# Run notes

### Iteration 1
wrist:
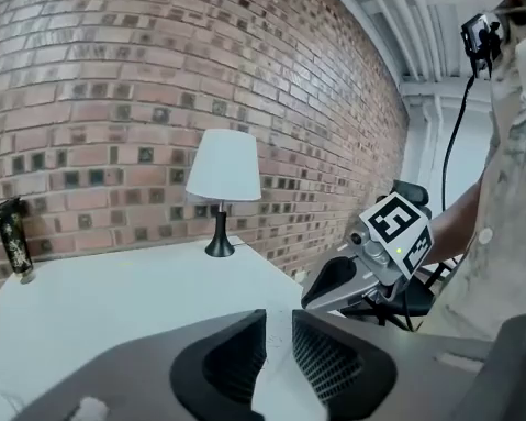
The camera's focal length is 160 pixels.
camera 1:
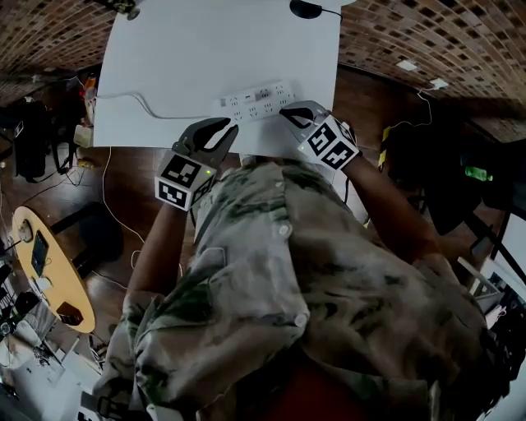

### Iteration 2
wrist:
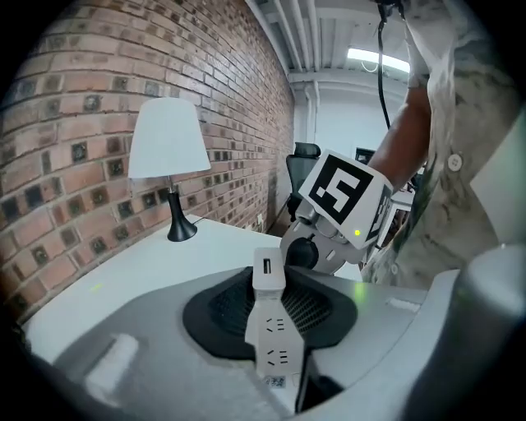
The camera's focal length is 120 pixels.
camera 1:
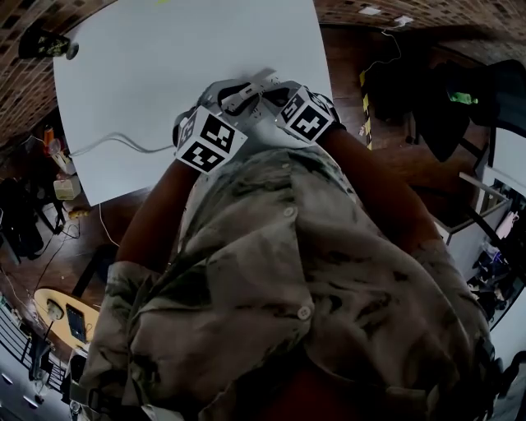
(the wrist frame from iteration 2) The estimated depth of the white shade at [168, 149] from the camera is 0.193 m.
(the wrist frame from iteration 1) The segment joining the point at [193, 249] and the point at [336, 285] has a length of 0.453 m.
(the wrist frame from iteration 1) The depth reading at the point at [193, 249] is 0.503 m.
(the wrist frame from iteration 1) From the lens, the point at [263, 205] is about 0.716 m away.
